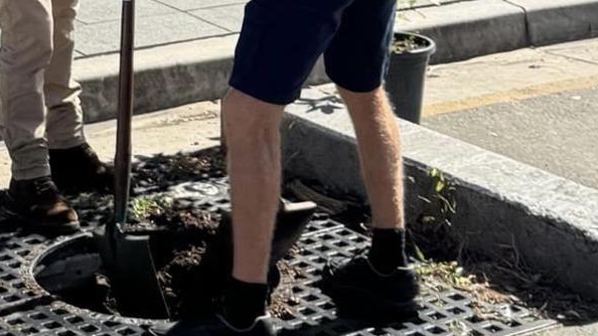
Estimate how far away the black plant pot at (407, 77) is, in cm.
573.0
